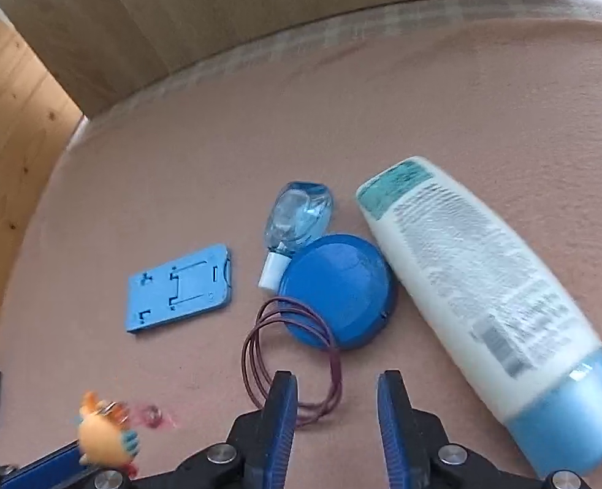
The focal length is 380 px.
Q1. Give me the range from the camera to the blue round lid at pixel (344, 289).
A1. 15.9 cm

Q2. When you look at this picture and think about how far things are from the camera, which would you say is nearer, the blue phone stand at pixel (179, 293) or the white lotion bottle at pixel (482, 283)?
A2. the white lotion bottle

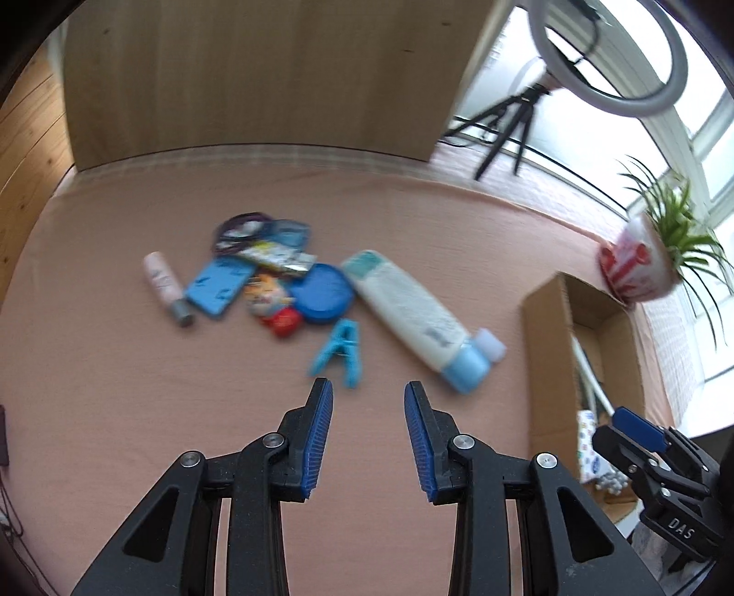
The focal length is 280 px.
Q3. Give me the range from the camera to the blue clothes peg at pixel (341, 350).
A3. 22.0 cm

Q4. When you look at this picture and think about how far things are from the camera, which would you say is nearer, pixel (548, 207) or pixel (217, 469)?
A4. pixel (217, 469)

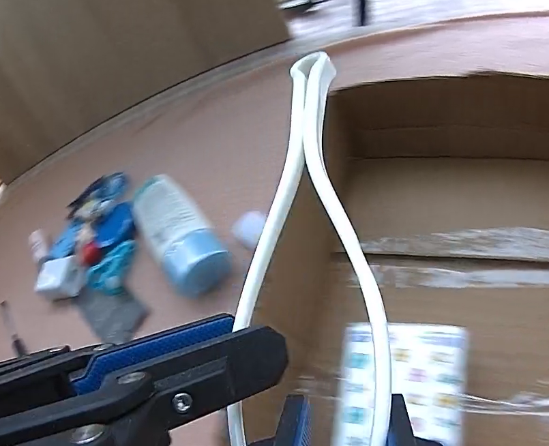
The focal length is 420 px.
Q5. Give me the range from the camera to the patterned pack at pixel (434, 371).
A5. 17.4 cm

Q6. When you look at this picture and think about how far things are from the camera, which would you say is nearer, pixel (116, 155) or pixel (501, 253)?
A6. pixel (501, 253)

